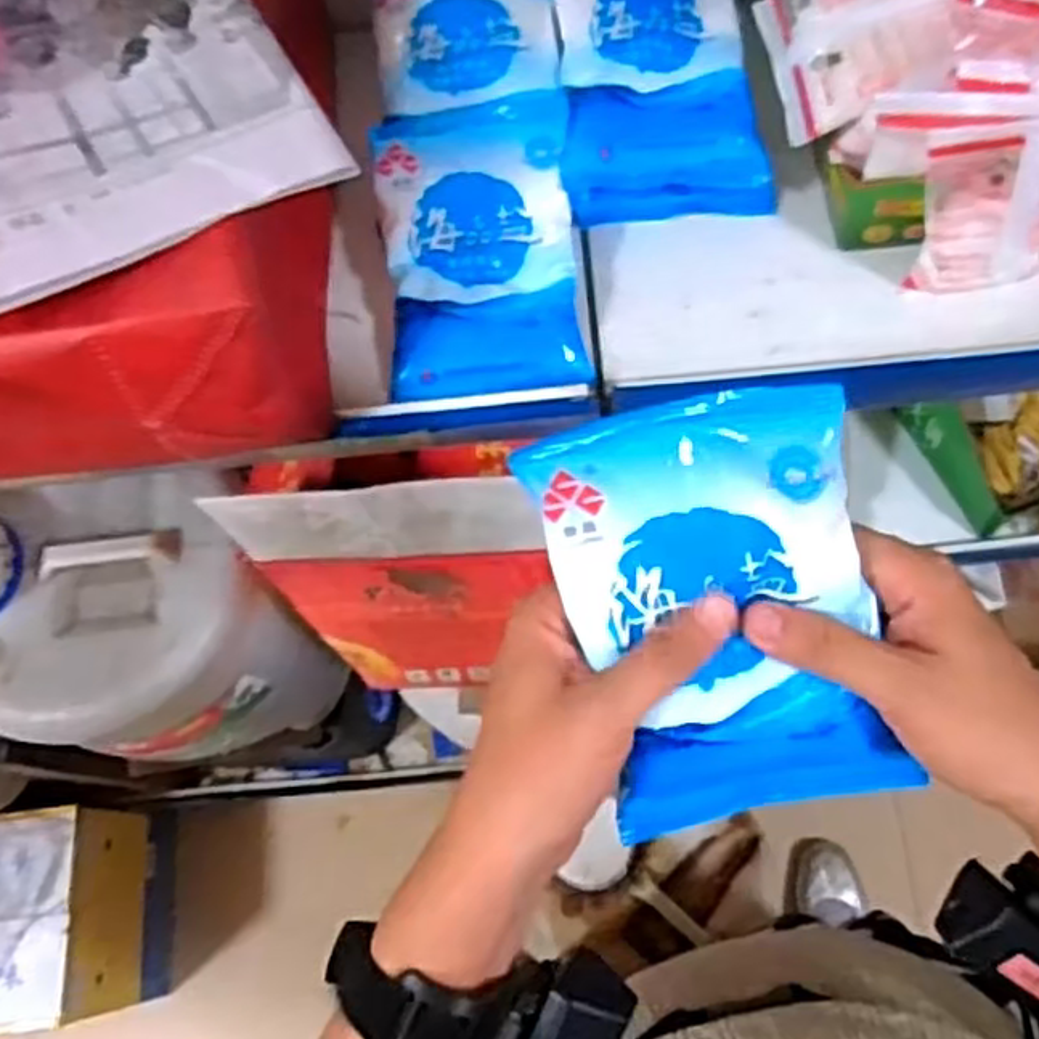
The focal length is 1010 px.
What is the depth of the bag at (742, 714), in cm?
36.1
